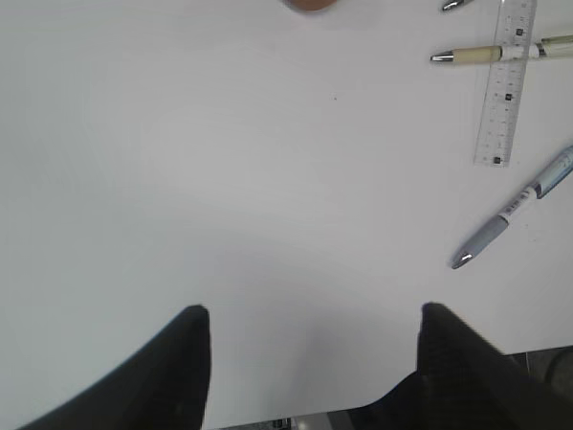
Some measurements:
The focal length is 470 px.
| gripper-frame offset to the ruler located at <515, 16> | 16 centimetres right, 8 centimetres up and 31 centimetres forward |
| the blue pen located at <566, 160> left or right of hand | Right |
| the beige pen located at <570, 45> left-right relation to gripper | Right |
| Wrist image vertical direction from the tool axis for the beige pen located at <570, 45> | Up |
| the blue pen located at <566, 160> forward distance from tips along the approach axis | 27 centimetres |
| forward reach from the jaw tips to the beige pen located at <570, 45> | 30 centimetres |
